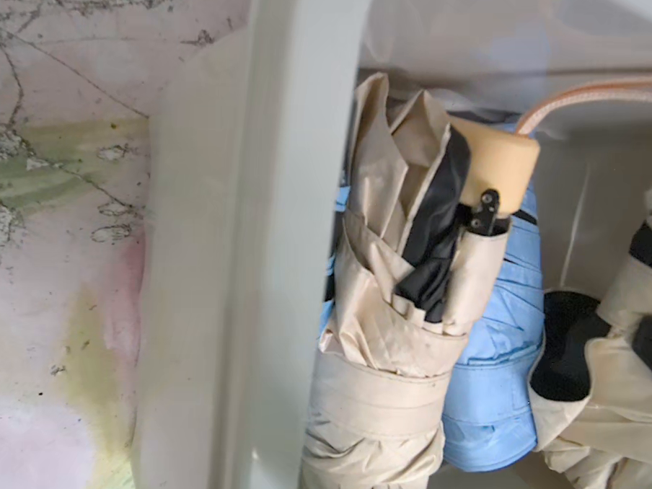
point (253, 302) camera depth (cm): 6.8
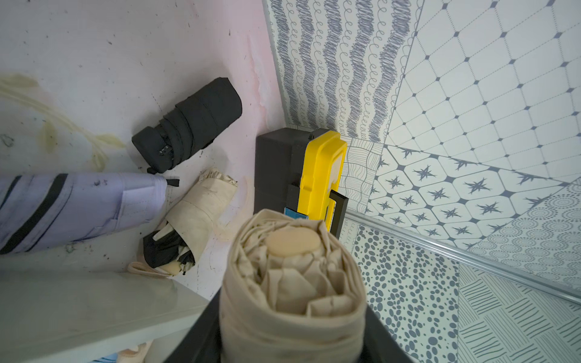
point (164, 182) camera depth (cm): 24.5
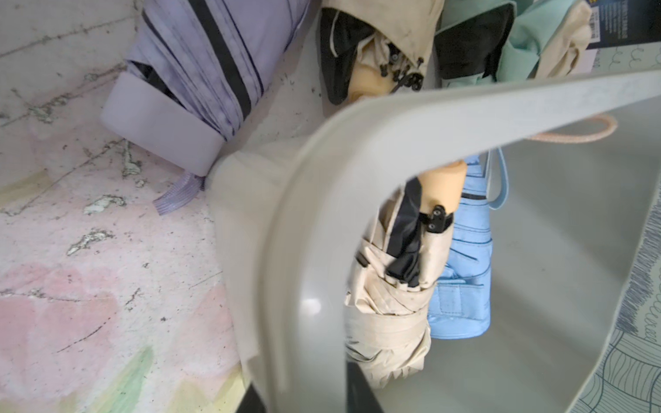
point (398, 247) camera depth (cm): 15.3
